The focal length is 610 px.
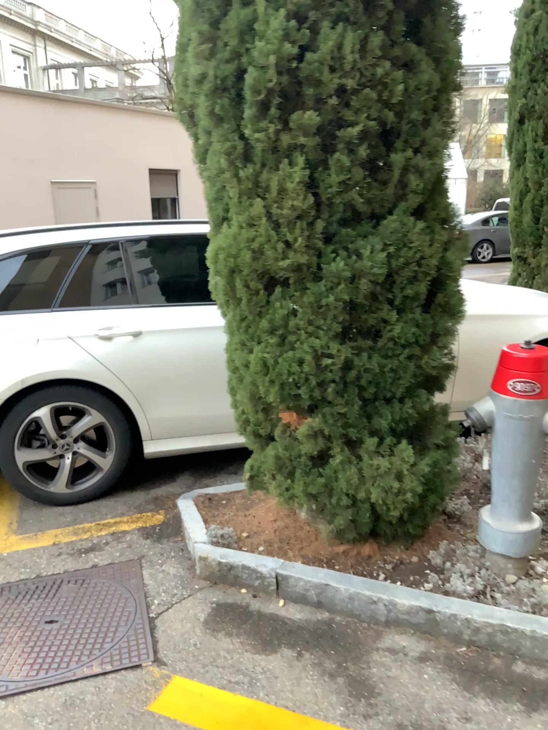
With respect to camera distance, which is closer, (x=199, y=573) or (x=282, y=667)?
(x=282, y=667)

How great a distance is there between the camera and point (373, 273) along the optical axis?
81.4 inches

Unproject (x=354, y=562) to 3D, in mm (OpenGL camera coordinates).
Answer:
(323, -817, -2432)

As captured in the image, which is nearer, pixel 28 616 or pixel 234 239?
pixel 234 239

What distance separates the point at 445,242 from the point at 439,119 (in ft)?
1.41

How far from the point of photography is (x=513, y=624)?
76.0 inches

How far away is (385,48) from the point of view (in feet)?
6.23

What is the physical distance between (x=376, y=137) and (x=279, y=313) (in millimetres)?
668

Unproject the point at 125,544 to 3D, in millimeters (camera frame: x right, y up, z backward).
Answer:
(-669, -854, -2773)

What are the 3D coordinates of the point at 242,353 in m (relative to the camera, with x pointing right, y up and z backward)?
(-0.11, 0.01, -2.31)

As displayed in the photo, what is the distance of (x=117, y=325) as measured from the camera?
124 inches

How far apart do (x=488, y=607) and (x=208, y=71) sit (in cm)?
198

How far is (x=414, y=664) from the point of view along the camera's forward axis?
191cm

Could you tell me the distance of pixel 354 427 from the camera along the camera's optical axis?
7.52 ft

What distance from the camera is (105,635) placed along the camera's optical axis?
83.9 inches

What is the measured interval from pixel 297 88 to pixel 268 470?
139 centimetres

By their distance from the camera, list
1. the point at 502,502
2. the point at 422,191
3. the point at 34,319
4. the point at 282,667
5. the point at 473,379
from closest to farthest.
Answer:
the point at 282,667, the point at 422,191, the point at 502,502, the point at 34,319, the point at 473,379

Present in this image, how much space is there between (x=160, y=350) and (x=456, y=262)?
5.23 ft

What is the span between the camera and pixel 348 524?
2.43m

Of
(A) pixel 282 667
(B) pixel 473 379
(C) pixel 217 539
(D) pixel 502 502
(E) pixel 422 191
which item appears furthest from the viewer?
(B) pixel 473 379

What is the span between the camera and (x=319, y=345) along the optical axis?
6.90ft

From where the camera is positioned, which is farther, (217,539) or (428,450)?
(217,539)

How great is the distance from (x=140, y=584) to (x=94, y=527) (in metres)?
0.60
